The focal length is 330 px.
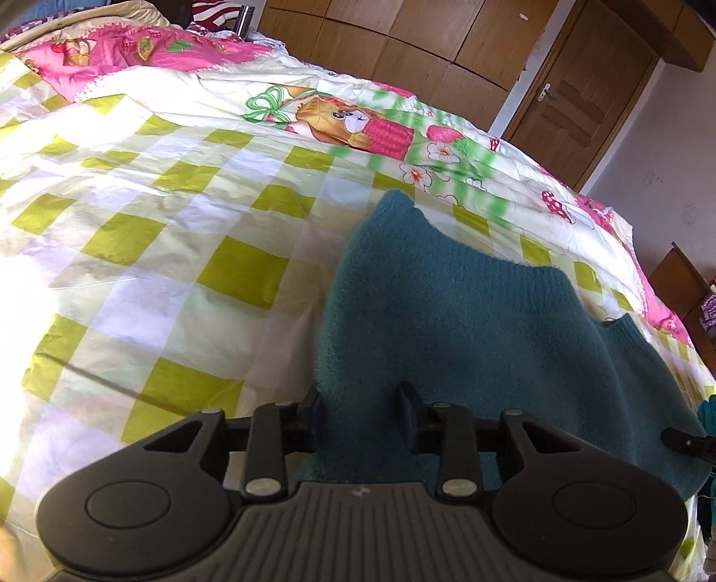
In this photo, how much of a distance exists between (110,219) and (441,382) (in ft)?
0.908

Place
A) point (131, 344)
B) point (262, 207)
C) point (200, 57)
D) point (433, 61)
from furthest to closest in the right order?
point (433, 61)
point (200, 57)
point (262, 207)
point (131, 344)

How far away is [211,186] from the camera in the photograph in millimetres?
283

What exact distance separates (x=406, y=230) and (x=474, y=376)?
118 millimetres

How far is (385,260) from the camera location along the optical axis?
21.7 cm

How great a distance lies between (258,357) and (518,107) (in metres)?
2.780

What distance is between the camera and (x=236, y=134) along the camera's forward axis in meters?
0.366

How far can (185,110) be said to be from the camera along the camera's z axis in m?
0.366

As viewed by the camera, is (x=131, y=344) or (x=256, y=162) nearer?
(x=131, y=344)

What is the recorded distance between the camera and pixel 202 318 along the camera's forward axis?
0.185 metres

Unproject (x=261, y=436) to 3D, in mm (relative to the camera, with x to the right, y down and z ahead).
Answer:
(-26, 32, 80)

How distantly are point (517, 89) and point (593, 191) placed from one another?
1137 mm

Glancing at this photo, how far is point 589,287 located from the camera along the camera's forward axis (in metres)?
0.417

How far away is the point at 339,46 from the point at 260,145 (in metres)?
1.848

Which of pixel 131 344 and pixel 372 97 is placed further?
pixel 372 97

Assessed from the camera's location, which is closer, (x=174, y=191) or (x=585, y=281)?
(x=174, y=191)

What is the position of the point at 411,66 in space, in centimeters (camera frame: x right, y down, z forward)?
(30.6, -147.7, 160.1)

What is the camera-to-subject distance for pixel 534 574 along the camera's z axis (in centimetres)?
3.5

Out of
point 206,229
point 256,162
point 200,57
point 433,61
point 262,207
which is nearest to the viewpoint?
point 206,229

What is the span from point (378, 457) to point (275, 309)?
0.382 ft

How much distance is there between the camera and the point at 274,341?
0.635ft

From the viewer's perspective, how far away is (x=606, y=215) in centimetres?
91.2

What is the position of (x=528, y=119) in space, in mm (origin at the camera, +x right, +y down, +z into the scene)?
(1327, -1528, 2089)
